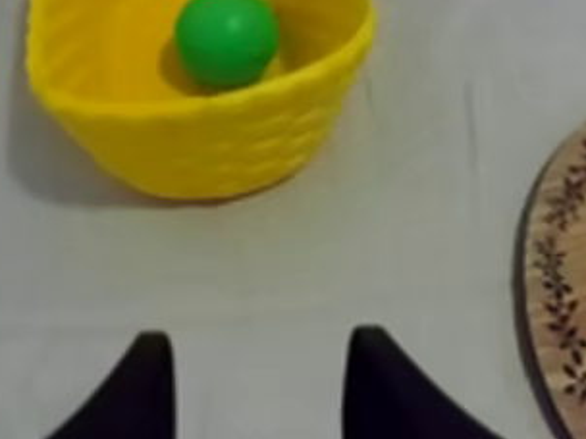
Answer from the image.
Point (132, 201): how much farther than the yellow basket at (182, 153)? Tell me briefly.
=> Around 0.074 m deeper.
